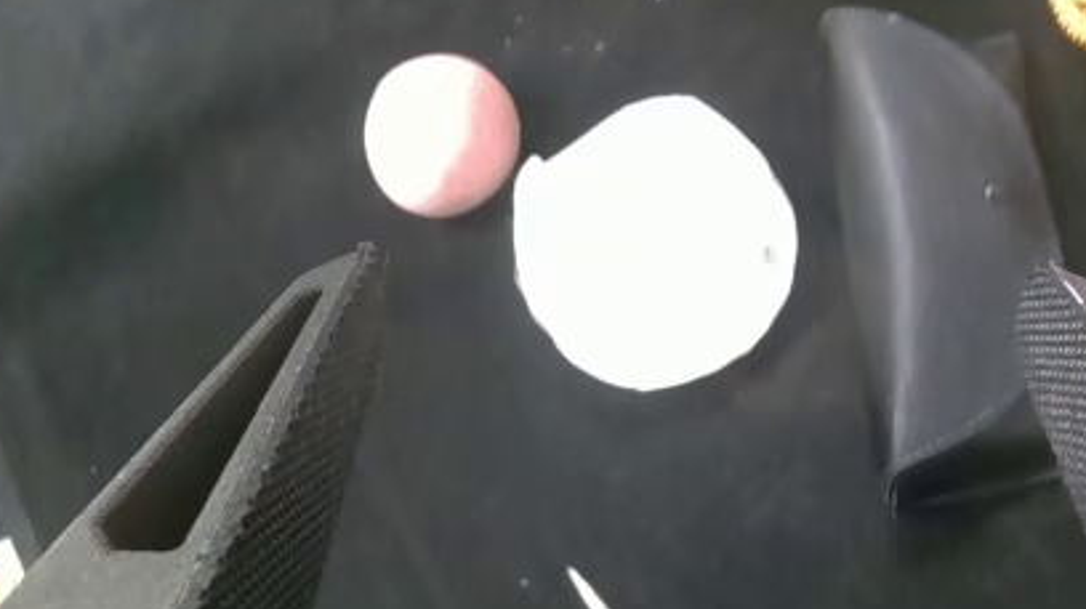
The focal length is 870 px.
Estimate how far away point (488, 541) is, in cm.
31.9
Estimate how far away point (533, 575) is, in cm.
30.7
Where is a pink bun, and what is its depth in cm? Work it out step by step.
Pixel: (443, 113)
Edge pixels: (441, 54), (441, 216)
Span in the image = 216 - 54 = 162 px
Physical span ≈ 6.9 cm
Distance from the camera = focal length * physical span / span in the image = 870 * 6.9 / 162 = 37.1 cm
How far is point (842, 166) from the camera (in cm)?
30.2
